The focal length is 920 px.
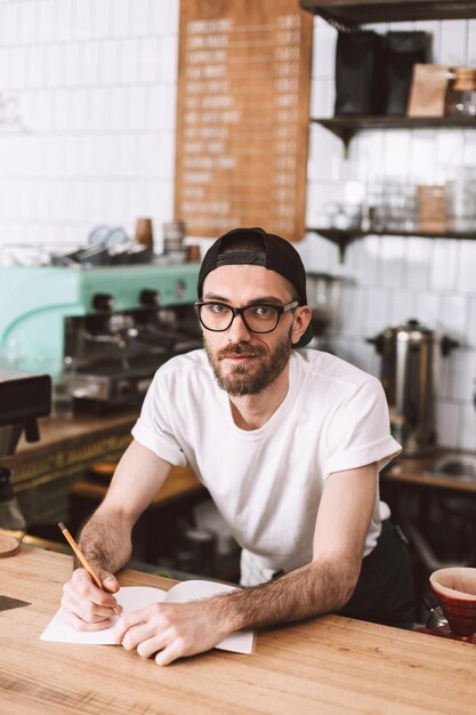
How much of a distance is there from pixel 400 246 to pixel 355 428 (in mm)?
2335

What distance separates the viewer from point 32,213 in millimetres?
5273

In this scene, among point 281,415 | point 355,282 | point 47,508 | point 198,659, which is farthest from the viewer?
point 355,282

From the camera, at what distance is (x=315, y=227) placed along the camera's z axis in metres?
4.17

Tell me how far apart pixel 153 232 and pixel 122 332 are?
1271 millimetres

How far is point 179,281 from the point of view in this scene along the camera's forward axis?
4035mm

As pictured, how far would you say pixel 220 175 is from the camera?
4.67 meters

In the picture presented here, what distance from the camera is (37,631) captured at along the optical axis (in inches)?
64.2

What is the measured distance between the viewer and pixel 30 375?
8.59 ft

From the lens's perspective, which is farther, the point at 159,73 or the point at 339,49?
the point at 159,73

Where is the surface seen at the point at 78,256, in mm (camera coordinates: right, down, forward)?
(-640, -405, 3699)

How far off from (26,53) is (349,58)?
2.07 m

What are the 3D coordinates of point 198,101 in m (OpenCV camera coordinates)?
(-0.20, -1.30, 4.69)

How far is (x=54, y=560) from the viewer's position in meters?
1.99

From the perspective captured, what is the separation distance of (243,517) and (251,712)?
897 millimetres

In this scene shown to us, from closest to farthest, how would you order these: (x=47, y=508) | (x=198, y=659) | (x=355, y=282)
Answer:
(x=198, y=659)
(x=47, y=508)
(x=355, y=282)

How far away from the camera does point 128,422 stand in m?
3.59

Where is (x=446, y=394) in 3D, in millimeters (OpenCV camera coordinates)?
(947, 168, 4184)

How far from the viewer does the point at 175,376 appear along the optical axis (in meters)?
2.30

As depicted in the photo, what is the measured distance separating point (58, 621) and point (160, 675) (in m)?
0.28

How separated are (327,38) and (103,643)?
346 centimetres

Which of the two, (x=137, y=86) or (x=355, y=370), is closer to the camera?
(x=355, y=370)

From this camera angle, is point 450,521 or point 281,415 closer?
point 281,415
